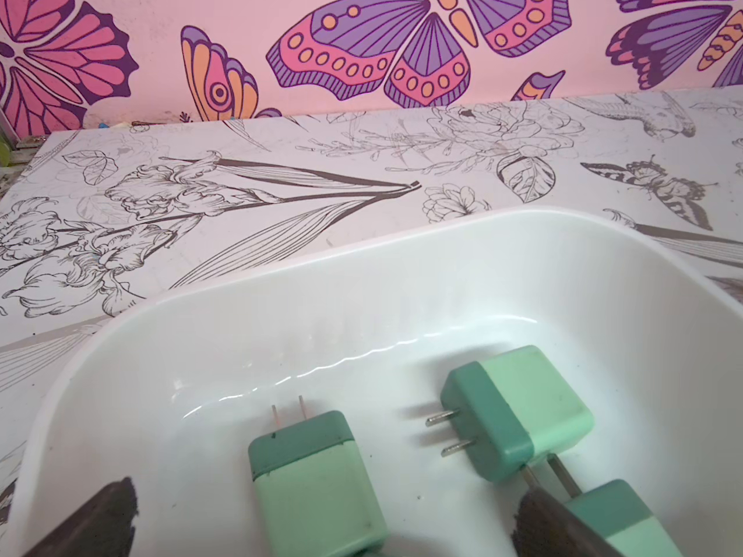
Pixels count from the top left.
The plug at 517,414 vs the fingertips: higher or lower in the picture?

higher

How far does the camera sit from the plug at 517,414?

15.8 cm

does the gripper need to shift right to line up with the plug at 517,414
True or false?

true

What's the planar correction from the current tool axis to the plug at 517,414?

7.7 cm to the right; 2.7 cm down

